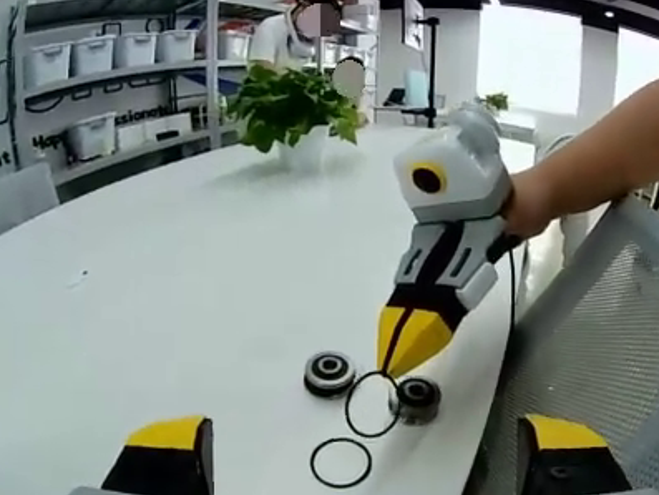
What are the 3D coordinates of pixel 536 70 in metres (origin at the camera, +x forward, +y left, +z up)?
(4.066, -2.946, 2.685)

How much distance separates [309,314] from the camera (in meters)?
0.385

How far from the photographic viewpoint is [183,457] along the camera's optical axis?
0.079m

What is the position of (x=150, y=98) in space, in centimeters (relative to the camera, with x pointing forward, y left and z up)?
(247.8, 152.6, 122.3)

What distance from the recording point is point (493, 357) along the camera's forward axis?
0.305 meters

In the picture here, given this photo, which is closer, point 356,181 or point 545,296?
point 545,296

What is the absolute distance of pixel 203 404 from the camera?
0.273 meters

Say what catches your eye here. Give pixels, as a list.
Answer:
- loose ring (339, 462)
- held ring (372, 404)

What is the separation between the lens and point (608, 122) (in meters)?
0.229

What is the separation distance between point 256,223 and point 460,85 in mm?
5263

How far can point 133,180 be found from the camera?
1035 mm

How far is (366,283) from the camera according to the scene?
17.29 inches

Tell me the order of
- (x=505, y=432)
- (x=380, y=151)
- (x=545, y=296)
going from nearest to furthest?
(x=505, y=432)
(x=545, y=296)
(x=380, y=151)

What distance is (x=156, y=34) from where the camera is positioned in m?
1.843

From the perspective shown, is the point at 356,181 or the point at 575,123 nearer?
the point at 356,181

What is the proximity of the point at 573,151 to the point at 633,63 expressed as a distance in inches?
222.25

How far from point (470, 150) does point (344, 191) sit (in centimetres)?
56.6

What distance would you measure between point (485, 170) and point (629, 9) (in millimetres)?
5424
